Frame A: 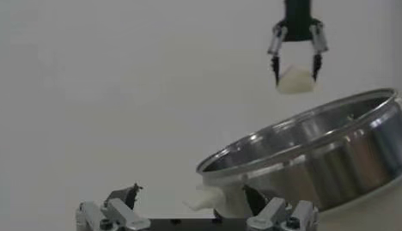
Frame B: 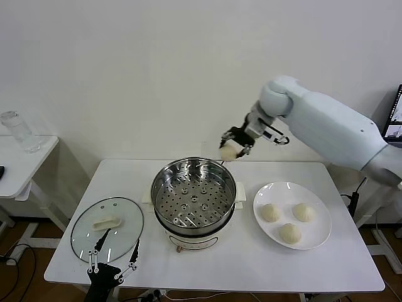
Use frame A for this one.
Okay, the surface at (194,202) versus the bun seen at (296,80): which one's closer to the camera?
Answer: The surface at (194,202), I think.
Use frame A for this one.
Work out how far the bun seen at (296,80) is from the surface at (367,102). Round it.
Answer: They're about 14cm apart.
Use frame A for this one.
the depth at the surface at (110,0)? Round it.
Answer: Roughly 71cm from the viewpoint.
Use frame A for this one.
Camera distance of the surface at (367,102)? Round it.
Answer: 44cm, roughly.
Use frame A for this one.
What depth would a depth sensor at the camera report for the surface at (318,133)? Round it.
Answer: The depth is 52cm.
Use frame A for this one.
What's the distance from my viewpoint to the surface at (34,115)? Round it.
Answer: Approximately 65cm.
